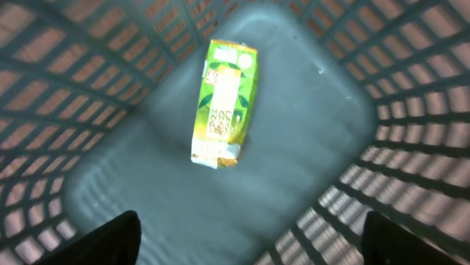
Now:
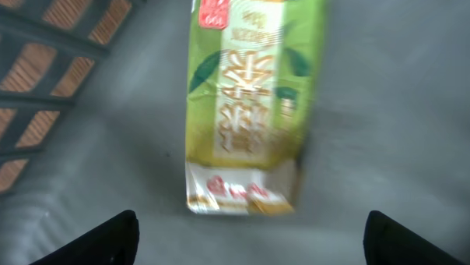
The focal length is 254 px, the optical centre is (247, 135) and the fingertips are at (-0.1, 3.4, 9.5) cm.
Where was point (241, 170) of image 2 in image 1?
[216, 143]
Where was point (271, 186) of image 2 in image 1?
[229, 150]
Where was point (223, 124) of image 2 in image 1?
[211, 123]
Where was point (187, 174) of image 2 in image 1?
[193, 143]
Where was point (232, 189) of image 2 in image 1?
[211, 151]
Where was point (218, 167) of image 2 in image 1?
[207, 140]
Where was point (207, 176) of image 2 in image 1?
[201, 144]
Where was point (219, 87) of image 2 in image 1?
[210, 108]
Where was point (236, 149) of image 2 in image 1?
[215, 134]
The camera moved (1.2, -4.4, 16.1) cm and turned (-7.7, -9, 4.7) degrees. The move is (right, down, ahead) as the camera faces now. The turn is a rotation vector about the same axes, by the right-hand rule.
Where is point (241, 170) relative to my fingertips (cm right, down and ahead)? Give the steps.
Match in image 1: (216, 143)
Lens distortion: small
With the camera's turn undone = (216, 143) rotated by (7.7, 9, -4.7) degrees = (255, 110)
Parallax in y = 110 - 170 = -60 px
Pixels from centre = 110 - 135 = -25 px
Depth = (focal length * move down - pixels from centre * move ahead) / parallax = (254 * (-4.4) - (-25) * 16.1) / (-60) = (-1117.6 - (-402.5)) / (-60) = -715.1 / (-60) = 11.9 cm
Right of the camera = (x - centre x) * depth / focal length = (241 - 247) * 11.9 / 254 = -0.3 cm
Down from the camera = (y - centre y) * depth / focal length = (170 - 135) * 11.9 / 254 = 1.6 cm
Offset = (right, down, depth) - fingertips = (-0.3, 1.6, 11.9) - (-0.1, 3.4, 9.5) = (-0.2, -1.8, 2.4) cm
Between the fingers? no
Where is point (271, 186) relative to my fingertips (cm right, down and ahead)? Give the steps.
Match in image 1: (229, 150)
Lens distortion: small
With the camera's turn undone = (229, 150) rotated by (7.7, 9, -4.7) degrees = (269, 116)
Parallax in y = 116 - 186 = -70 px
Pixels from centre = 116 - 135 = -19 px
Depth = (focal length * move down - pixels from centre * move ahead) / parallax = (254 * (-4.4) - (-19) * 16.1) / (-70) = (-1117.6 - (-305.9)) / (-70) = -811.7 / (-70) = 11.6 cm
Right of the camera = (x - centre x) * depth / focal length = (271 - 247) * 11.6 / 254 = 1.1 cm
Down from the camera = (y - centre y) * depth / focal length = (186 - 135) * 11.6 / 254 = 2.3 cm
Offset = (right, down, depth) - fingertips = (1.1, 2.3, 11.6) - (-0.1, 3.4, 9.5) = (1.2, -1.1, 2.1) cm
Between the fingers? no
